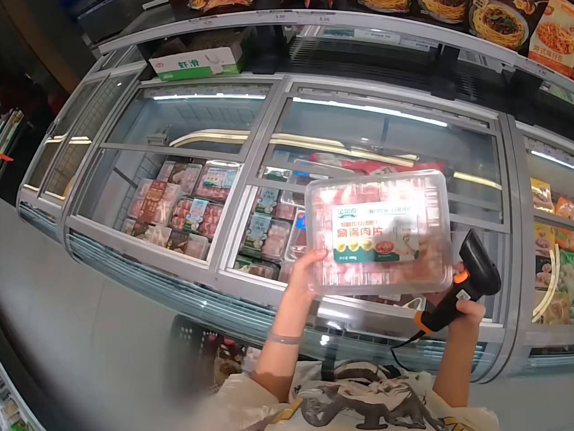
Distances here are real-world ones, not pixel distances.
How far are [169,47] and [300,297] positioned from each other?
3.425 ft

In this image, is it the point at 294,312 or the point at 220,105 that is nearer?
the point at 294,312

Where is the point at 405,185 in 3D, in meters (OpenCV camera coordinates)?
(0.168, -0.043, 0.371)

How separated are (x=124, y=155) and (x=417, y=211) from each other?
1153mm

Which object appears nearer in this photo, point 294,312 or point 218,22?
point 294,312

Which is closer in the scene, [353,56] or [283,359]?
[283,359]

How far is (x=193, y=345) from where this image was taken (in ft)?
3.607

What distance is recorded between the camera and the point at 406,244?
35.7cm

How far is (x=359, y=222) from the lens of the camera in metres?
0.392

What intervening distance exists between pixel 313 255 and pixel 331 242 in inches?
1.28

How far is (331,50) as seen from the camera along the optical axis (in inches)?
33.54

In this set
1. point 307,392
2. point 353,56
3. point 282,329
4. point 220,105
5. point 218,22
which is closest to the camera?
point 307,392

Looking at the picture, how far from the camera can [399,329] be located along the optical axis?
0.749 m

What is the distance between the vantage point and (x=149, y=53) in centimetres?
92.8

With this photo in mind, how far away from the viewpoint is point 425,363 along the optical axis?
555 mm

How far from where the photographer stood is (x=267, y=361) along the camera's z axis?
1.349ft

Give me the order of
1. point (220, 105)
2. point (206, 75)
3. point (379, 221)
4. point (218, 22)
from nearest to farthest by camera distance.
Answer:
point (379, 221) < point (218, 22) < point (206, 75) < point (220, 105)

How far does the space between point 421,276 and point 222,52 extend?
2.903ft

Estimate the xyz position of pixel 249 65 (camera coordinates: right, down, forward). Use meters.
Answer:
(-0.146, -0.525, 0.879)

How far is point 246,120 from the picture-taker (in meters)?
1.057

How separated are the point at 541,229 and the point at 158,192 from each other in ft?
4.942

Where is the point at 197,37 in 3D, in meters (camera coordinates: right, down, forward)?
(-0.393, -0.722, 0.938)

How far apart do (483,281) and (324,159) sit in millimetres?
801
